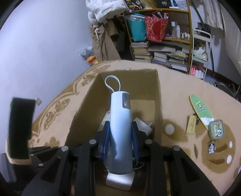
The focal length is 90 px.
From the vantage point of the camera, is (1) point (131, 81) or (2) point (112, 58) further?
(2) point (112, 58)

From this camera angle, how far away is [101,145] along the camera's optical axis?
0.072 meters

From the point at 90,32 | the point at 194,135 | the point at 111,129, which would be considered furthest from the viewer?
the point at 90,32

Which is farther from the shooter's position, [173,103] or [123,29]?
[123,29]

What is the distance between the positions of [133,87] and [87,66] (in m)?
1.203

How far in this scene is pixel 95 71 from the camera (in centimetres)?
50.5

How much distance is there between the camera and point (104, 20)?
691 mm

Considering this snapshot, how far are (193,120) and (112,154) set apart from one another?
0.706 ft

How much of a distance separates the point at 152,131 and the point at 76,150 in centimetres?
16.7

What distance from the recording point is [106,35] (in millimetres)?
898

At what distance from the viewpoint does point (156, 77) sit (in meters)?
0.185

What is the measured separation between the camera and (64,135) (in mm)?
254

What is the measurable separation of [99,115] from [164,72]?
0.304 m

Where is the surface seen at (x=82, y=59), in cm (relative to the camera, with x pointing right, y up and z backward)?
(-52.7, 53.7, -114.6)

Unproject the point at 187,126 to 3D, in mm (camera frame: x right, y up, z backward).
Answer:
(173, -73, -187)

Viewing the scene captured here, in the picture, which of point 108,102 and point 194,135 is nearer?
point 194,135

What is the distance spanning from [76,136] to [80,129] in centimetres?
1.7

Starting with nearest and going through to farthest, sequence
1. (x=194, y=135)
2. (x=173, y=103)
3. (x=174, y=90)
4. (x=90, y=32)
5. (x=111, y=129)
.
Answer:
(x=111, y=129)
(x=194, y=135)
(x=173, y=103)
(x=174, y=90)
(x=90, y=32)

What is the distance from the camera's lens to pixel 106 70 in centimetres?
47.5

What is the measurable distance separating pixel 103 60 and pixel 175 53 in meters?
0.866

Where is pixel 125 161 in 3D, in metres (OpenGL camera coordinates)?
(0.005, -0.069, -0.084)

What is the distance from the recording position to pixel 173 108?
23.3 cm

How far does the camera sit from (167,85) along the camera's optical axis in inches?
11.60
